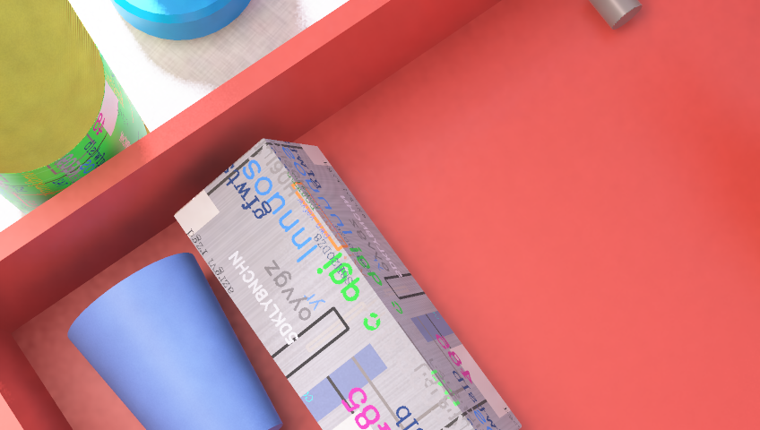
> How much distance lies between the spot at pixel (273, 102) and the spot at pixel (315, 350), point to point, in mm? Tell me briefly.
Looks like 136 mm.
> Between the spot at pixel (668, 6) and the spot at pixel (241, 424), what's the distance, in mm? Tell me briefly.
Around 369 mm.
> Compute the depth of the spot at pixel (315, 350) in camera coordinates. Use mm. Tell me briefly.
About 643 mm from the camera.
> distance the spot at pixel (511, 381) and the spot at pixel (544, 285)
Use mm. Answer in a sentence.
I'd say 60 mm.
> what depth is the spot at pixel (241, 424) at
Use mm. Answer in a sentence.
The spot at pixel (241, 424) sits about 646 mm away.
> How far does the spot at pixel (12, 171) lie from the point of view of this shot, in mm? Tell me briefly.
Somewhere near 587 mm.
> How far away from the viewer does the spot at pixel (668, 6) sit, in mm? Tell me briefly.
772 mm.
